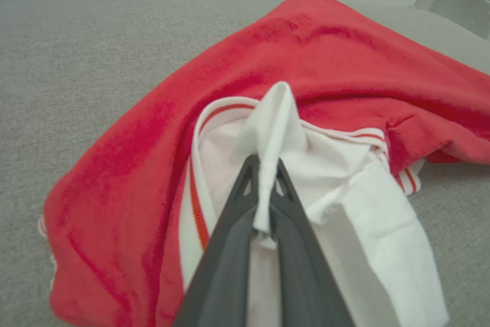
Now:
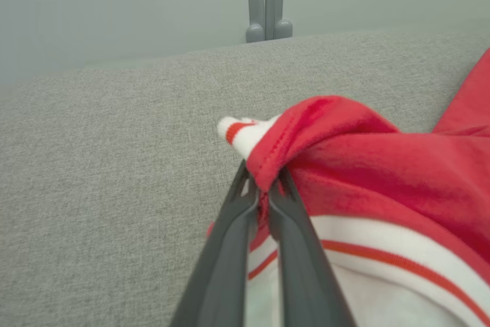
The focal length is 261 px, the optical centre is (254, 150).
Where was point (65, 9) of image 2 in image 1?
out of view
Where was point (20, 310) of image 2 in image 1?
out of view
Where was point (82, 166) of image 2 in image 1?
out of view
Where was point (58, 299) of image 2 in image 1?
out of view
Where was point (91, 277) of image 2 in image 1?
out of view
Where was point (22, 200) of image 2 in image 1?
out of view
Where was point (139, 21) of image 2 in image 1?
out of view
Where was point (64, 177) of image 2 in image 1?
out of view
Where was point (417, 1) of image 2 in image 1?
out of view
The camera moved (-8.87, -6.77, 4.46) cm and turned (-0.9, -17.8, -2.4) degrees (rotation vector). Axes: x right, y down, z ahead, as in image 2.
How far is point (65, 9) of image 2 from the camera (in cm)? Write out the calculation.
In image 1: out of view, so can't triangulate
Estimated depth ≈ 45.5 cm
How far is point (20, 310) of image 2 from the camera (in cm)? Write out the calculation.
In image 1: out of view, so can't triangulate
Estimated depth ≈ 11.6 cm
